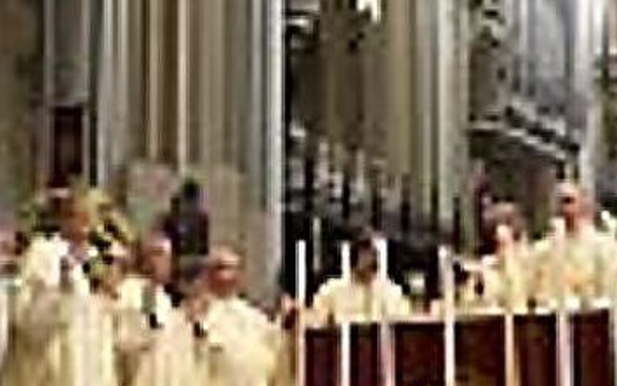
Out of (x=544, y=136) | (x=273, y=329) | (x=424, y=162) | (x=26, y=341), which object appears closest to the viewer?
(x=26, y=341)

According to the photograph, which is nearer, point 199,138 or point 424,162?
point 199,138

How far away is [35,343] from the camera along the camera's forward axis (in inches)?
355

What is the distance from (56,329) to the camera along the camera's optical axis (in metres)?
9.01

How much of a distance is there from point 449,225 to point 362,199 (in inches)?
76.7

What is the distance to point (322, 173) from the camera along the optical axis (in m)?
16.8

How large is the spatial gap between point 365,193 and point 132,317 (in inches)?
321

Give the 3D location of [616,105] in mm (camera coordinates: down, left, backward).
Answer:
(-1393, -4847, -25680)

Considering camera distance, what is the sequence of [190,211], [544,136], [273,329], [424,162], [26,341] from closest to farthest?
1. [26,341]
2. [273,329]
3. [190,211]
4. [424,162]
5. [544,136]

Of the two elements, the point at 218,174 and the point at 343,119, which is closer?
the point at 218,174

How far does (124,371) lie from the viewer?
9.90m

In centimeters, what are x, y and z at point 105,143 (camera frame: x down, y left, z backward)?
(-41, 168, -1388)

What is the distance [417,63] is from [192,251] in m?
7.07

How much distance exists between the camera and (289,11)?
52.8 ft

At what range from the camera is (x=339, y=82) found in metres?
19.6

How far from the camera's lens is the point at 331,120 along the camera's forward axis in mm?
19313

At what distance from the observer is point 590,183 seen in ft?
82.9

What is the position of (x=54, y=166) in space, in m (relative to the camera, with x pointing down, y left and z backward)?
(-0.22, 2.09, -13.91)

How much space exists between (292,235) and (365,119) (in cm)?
366

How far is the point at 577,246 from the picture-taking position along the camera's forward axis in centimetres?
1000

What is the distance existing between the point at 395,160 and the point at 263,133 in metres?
4.92

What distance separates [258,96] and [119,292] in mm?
5078

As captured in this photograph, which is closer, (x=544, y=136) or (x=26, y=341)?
(x=26, y=341)
